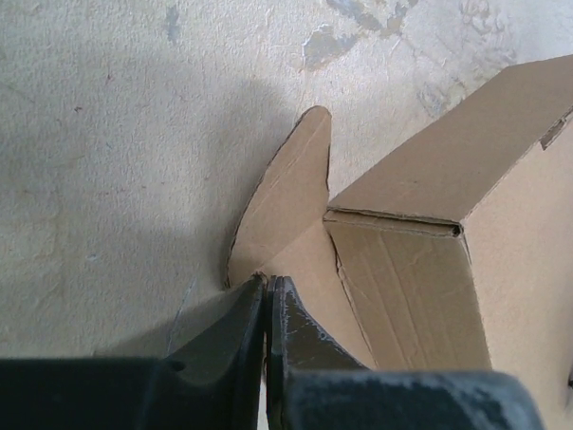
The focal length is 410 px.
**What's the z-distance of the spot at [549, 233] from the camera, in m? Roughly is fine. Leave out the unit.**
0.17

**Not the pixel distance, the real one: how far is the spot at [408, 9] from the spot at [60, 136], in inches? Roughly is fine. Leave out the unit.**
7

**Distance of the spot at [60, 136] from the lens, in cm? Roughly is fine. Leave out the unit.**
11

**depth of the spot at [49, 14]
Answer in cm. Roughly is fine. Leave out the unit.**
11

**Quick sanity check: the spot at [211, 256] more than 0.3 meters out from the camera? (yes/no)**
no

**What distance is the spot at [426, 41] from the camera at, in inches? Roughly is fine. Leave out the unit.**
8

